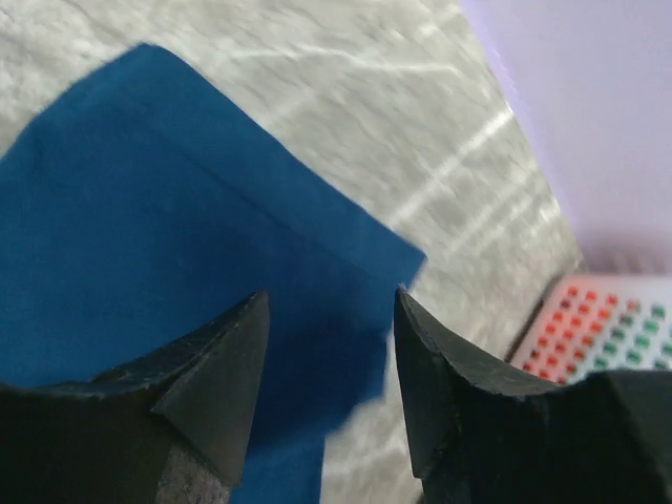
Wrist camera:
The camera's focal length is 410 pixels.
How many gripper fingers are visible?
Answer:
Two gripper fingers are visible.
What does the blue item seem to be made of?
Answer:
Soft fabric.
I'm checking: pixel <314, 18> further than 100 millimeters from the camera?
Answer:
yes
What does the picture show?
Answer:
A dark gripper is over a blue piece of cloth on a pale, marble-like surface, with part of a white container with holes at the right.
